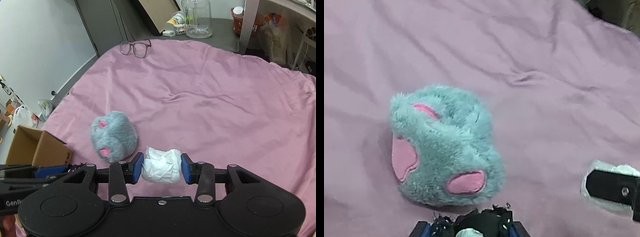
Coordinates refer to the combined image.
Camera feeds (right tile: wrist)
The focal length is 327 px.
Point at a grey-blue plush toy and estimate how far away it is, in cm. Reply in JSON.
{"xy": [446, 149], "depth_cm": 20.6}
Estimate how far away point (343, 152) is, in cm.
24.5
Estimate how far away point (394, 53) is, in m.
0.312
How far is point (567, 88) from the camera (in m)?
0.364
